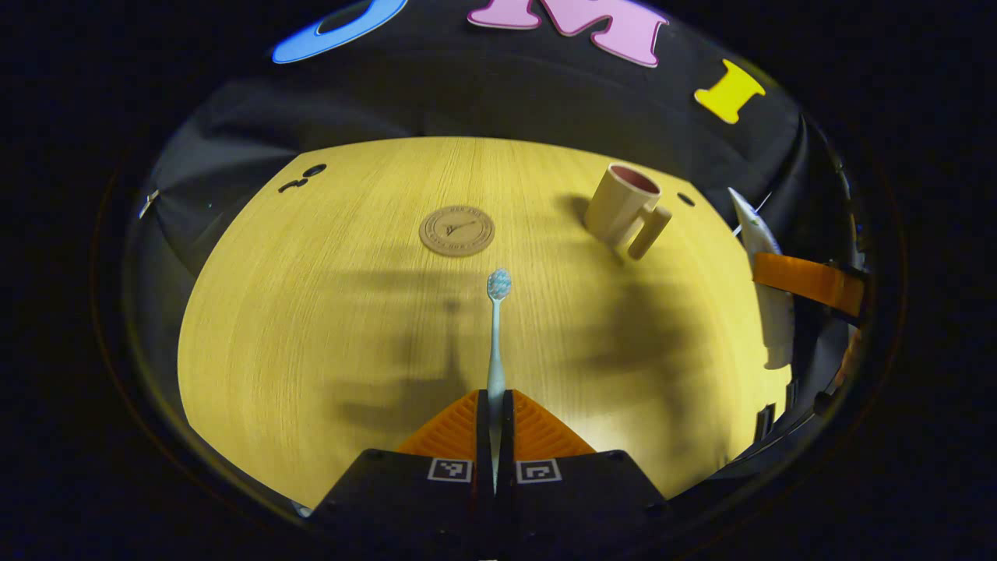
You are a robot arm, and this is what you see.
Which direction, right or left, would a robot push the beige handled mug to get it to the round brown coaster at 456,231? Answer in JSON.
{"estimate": "left"}

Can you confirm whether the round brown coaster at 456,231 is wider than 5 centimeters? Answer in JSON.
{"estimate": true}

